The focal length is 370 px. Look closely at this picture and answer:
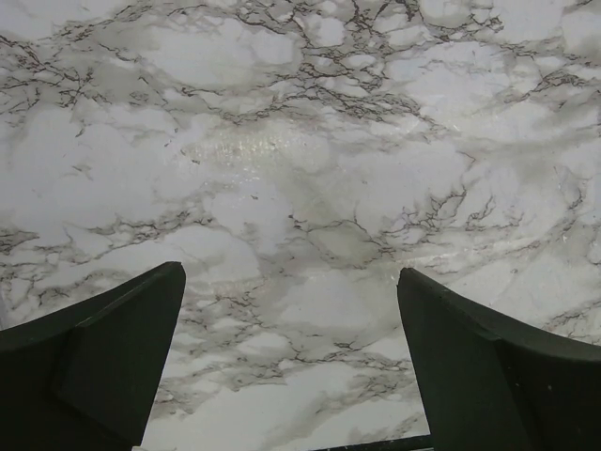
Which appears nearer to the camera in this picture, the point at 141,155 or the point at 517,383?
the point at 517,383

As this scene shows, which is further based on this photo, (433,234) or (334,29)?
(433,234)

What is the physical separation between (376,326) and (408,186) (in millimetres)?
124

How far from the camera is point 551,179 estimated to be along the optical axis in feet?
1.013

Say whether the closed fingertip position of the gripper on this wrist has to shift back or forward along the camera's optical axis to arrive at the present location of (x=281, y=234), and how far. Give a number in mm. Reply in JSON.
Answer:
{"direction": "forward", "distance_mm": 156}

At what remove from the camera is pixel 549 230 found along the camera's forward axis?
12.45 inches

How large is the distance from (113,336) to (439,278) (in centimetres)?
28.0

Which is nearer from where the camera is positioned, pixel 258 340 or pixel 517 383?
pixel 517 383

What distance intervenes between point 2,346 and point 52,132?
0.273 metres

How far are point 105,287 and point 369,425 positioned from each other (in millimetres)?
265

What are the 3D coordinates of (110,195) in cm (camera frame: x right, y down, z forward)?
(-15.5, -2.7, 29.4)

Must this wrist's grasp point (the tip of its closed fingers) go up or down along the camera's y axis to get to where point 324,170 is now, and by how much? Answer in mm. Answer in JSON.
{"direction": "up", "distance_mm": 67}

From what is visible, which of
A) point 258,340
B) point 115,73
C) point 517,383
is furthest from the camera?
point 258,340

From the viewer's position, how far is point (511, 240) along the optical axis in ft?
1.036

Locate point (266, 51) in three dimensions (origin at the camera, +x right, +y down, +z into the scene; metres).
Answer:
(-0.028, -0.138, 0.282)

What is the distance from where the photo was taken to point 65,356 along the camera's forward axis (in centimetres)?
7.6

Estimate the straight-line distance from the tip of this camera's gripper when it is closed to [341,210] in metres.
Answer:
0.164

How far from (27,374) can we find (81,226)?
0.874 ft

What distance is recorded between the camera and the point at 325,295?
1.037ft

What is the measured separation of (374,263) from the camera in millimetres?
313

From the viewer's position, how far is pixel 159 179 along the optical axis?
0.294m

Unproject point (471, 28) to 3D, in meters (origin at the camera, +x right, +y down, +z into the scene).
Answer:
(0.133, -0.158, 0.286)

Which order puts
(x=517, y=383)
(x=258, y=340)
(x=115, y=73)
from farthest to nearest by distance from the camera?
(x=258, y=340), (x=115, y=73), (x=517, y=383)

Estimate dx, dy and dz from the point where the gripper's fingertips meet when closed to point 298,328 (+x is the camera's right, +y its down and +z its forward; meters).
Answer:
(0.002, 0.067, 0.171)

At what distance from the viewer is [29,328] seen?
3.26 inches

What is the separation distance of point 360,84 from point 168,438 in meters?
0.350

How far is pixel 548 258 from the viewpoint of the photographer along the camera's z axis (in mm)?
320
